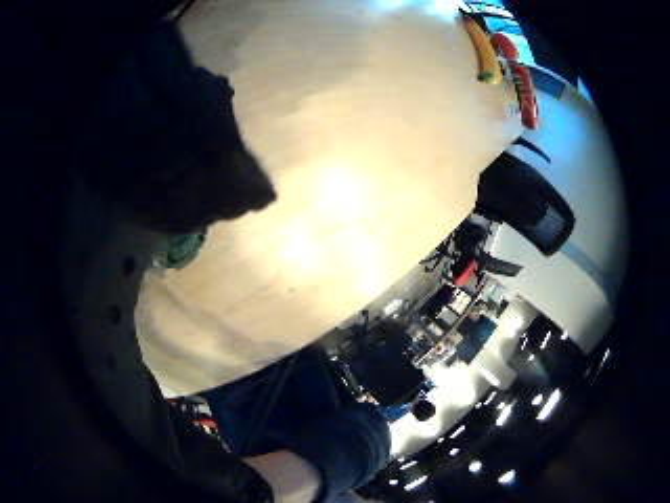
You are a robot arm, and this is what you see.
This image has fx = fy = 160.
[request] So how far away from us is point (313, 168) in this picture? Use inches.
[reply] 2.7
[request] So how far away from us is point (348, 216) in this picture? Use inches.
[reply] 3.4
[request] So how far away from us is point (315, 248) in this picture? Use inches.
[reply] 3.3
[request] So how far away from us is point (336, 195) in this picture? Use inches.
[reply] 3.1
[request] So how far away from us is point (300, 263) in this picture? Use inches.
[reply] 3.2
